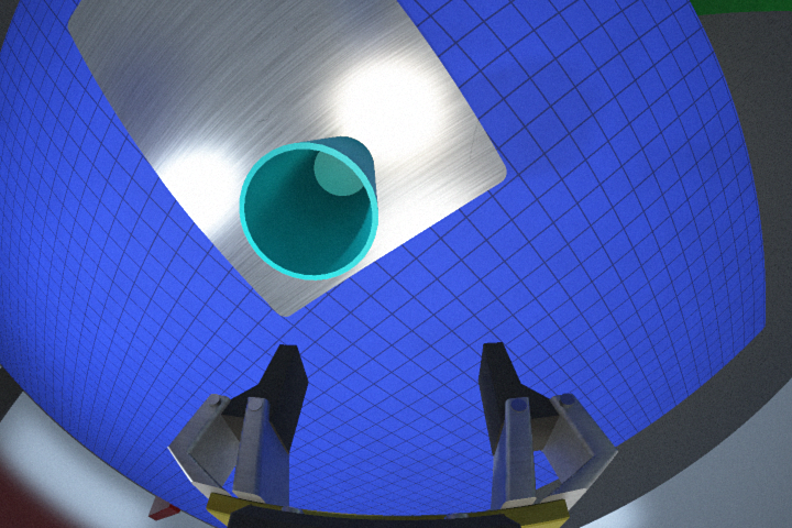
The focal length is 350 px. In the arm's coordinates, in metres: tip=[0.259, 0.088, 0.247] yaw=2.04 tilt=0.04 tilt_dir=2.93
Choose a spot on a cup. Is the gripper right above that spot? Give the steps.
Cup: at (311, 207)
Spot straight below the gripper: (396, 207)
Error right in the picture ≈ -0.059 m
Error up in the picture ≈ 0.016 m
Picture right, in the arm's axes = (cos(yaw), sin(yaw)) = (cos(2.04), sin(2.04)) = (-0.452, 0.892)
Picture up, in the arm's axes = (-sin(yaw), cos(yaw)) = (-0.892, -0.452)
Move = error right × picture right + error up × picture up = -0.059 × (-0.452, 0.892) + 0.016 × (-0.892, -0.452) = (0.012, -0.060) m
New position = tip + move = (0.259, 0.088) + (0.012, -0.060) = (0.271, 0.028) m
Length of the move = √(0.012² + (-0.060)²) = 0.061 m
Lined up (within 0.02 m)? 0.061 ≥ 0.02, so no
